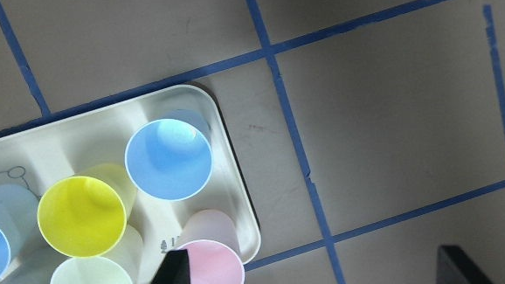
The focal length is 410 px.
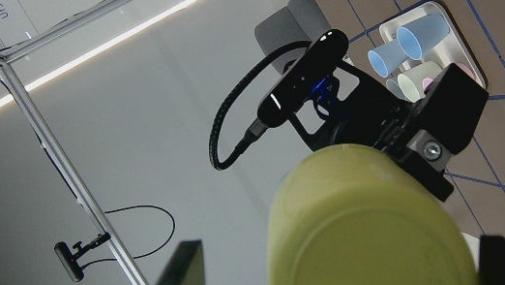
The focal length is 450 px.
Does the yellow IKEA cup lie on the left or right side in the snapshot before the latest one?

Left

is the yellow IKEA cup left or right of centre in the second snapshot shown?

Right

